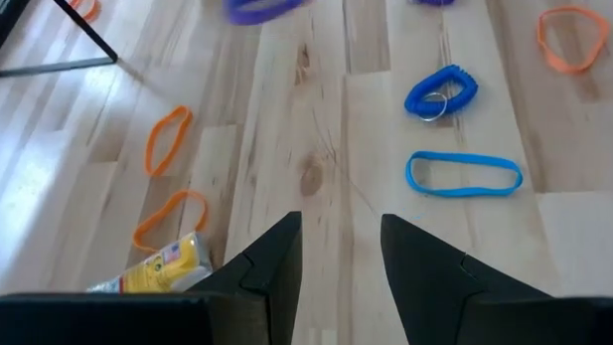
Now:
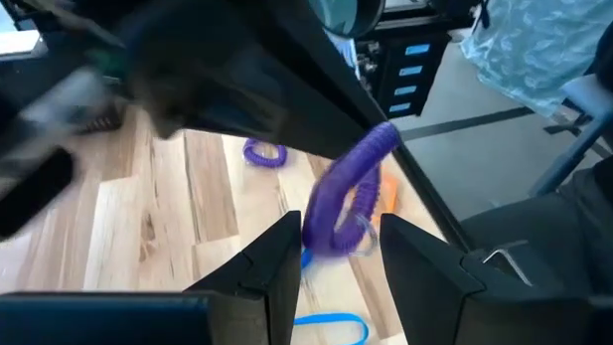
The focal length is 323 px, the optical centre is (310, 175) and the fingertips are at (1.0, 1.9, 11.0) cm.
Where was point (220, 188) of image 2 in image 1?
[375, 26]
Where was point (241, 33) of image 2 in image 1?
out of view
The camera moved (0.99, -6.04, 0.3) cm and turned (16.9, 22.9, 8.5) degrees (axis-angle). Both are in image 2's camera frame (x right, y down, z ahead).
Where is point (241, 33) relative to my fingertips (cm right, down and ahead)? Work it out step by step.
Match in image 1: out of view, so can't triangulate
Estimated depth ~ 9.1 cm
Right of the camera = (x - centre x) * depth / focal length = (241 - 310) * 9.1 / 323 = -1.9 cm
Down from the camera = (y - centre y) * depth / focal length = (33 - 175) * 9.1 / 323 = -4.0 cm
Offset = (right, down, depth) - fingertips = (-1.9, -4.0, 9.1) - (1.0, 1.9, 11.0) = (-2.9, -5.9, -1.9) cm
Would the fingertips close on that exact spot? no
